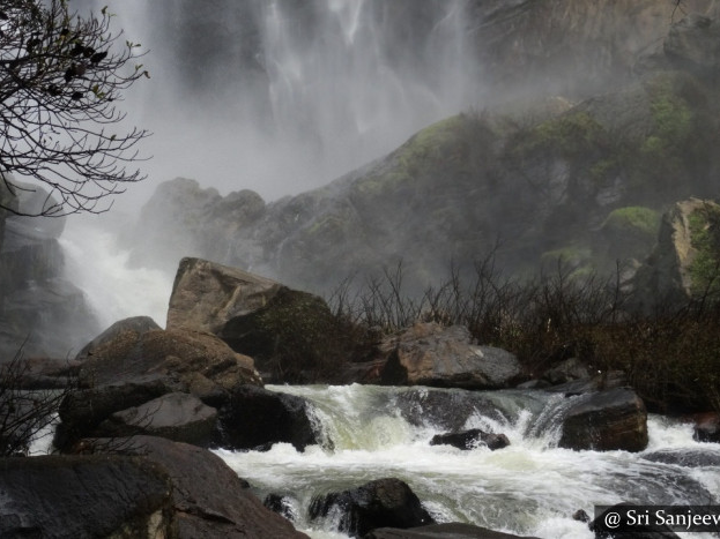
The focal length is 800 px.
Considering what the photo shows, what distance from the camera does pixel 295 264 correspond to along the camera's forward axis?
2987 cm

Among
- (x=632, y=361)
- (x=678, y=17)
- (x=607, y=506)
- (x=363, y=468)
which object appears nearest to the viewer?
(x=607, y=506)

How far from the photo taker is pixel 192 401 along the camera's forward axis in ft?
26.0

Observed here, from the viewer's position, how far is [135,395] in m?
7.91

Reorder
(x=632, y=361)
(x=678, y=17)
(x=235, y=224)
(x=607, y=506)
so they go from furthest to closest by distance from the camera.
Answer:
(x=235, y=224), (x=678, y=17), (x=632, y=361), (x=607, y=506)

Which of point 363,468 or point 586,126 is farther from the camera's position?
point 586,126

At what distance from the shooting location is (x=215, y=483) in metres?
5.42

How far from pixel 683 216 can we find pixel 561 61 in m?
19.4

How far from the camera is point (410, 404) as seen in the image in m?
9.49

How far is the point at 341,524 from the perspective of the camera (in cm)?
593

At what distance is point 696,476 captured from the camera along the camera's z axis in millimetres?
7102

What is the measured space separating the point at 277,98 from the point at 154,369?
37619mm

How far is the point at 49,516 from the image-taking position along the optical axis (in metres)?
3.58

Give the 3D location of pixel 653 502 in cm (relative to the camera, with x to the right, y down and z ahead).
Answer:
(246, 195, 674)

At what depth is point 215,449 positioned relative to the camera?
801 centimetres

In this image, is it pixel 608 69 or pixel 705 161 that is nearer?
pixel 705 161

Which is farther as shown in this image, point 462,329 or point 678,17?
point 678,17

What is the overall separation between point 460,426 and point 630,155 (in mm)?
19351

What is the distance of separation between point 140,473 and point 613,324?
8.69 metres

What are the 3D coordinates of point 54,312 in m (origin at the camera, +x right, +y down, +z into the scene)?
(-9.85, 1.38, 25.69)

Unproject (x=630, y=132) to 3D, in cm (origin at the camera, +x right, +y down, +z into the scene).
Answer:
(888, -452, 2648)

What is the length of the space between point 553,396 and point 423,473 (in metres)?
3.02

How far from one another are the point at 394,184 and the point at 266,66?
19563 mm
